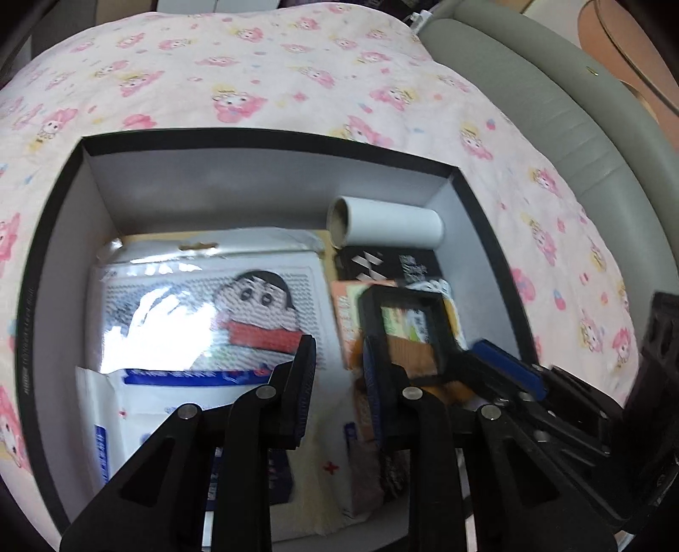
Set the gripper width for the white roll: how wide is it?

1.5 inches

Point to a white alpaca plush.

not visible

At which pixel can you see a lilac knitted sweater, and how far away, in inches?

can't see any lilac knitted sweater

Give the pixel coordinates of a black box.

(272, 140)

